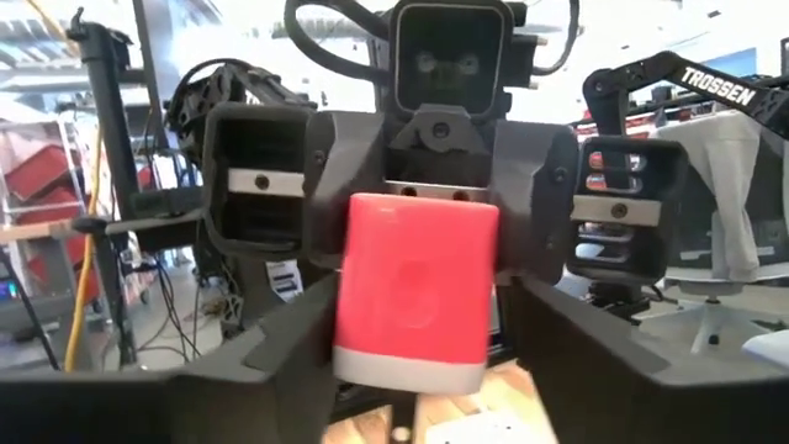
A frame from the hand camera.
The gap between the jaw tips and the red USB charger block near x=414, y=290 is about 2.5cm.
